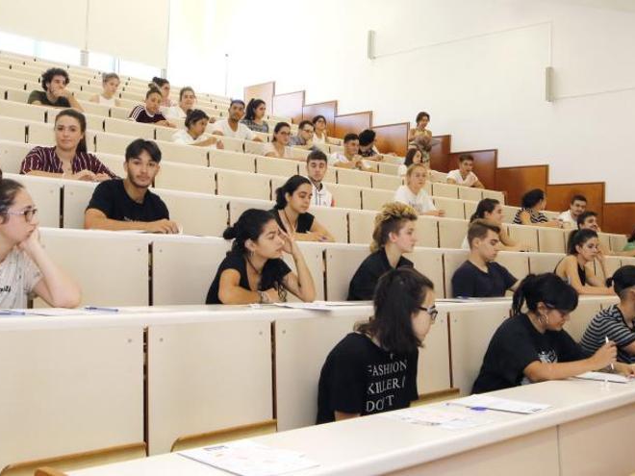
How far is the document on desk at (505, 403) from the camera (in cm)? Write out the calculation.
Endpoints: (454, 399), (548, 408)
Actual size: about 19.1 cm
Size in the image = sqrt((548 - 454)^2 + (408 - 399)^2) = 94 px
Focal length: about 700 px
Depth = focal length * actual size / size in the image = 700 * 19.1 / 94 = 142.2 cm
